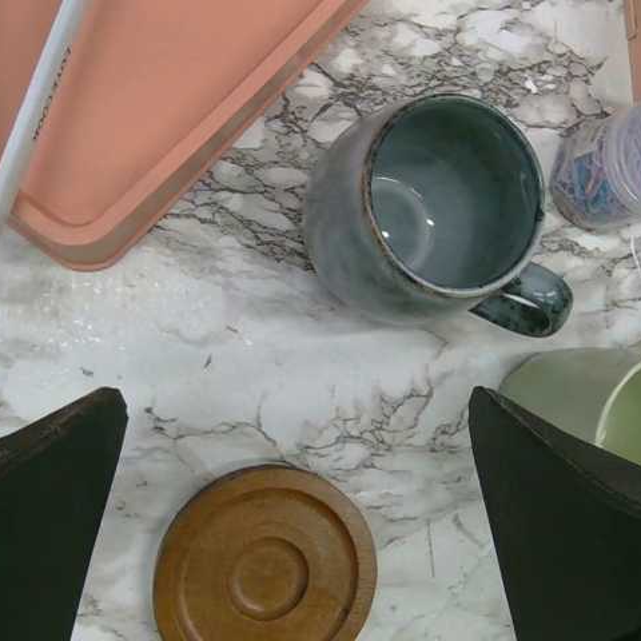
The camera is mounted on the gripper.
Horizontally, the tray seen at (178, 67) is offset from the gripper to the left.
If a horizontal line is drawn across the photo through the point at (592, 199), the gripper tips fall below it.
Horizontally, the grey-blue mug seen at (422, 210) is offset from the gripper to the right.
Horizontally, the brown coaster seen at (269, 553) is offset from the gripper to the left.
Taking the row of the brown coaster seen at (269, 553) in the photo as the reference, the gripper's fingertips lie above it.
